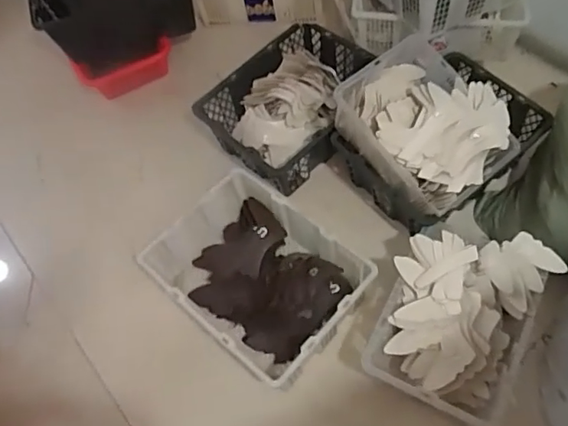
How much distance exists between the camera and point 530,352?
1.232 metres

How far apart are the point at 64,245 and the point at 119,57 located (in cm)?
78.9

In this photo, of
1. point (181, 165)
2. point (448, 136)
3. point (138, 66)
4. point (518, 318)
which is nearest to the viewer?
point (518, 318)

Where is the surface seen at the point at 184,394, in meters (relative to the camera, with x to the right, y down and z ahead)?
(-0.242, 0.448, 1.384)

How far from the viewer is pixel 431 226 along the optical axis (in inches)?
48.42

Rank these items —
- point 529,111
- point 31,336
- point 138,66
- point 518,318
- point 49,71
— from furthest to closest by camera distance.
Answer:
point 49,71 > point 138,66 > point 31,336 > point 529,111 > point 518,318

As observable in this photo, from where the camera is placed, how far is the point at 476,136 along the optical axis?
3.889ft

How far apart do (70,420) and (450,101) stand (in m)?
1.193

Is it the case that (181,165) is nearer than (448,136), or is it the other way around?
(448,136)

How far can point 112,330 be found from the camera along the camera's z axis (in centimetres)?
150.0

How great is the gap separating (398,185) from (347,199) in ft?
0.961

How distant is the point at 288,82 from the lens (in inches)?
63.32

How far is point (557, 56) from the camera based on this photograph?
1426 mm

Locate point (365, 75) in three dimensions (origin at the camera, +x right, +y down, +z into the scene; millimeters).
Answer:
(190, -320, 1206)

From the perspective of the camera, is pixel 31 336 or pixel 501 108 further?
pixel 31 336

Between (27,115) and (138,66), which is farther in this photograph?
(27,115)

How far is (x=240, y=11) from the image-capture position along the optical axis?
1.882 meters

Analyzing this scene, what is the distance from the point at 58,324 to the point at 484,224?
1.178 m

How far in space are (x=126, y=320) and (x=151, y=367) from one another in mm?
156

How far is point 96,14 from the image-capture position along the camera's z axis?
1.614m

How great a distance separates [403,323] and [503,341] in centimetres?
20.8

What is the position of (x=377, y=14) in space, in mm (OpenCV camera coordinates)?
(260, -554, 1438)

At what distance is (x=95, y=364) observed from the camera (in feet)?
4.796
